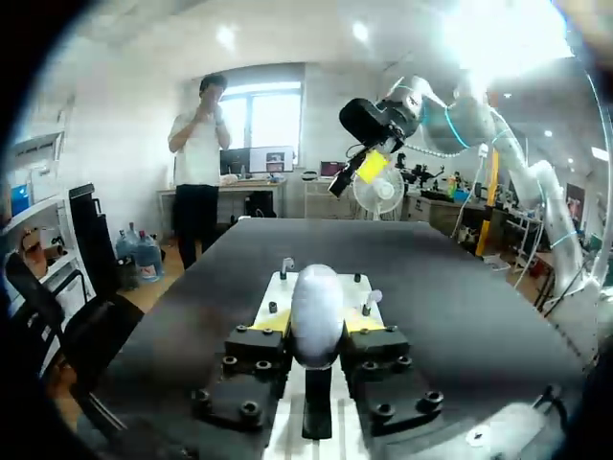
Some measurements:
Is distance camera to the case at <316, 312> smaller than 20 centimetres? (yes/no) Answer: yes
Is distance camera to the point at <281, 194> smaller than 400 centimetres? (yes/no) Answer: yes
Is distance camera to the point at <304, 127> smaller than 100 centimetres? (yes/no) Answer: no
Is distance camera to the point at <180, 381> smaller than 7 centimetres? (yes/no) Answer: no
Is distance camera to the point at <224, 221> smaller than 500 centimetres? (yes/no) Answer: yes
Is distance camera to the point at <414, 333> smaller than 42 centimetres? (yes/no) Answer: yes
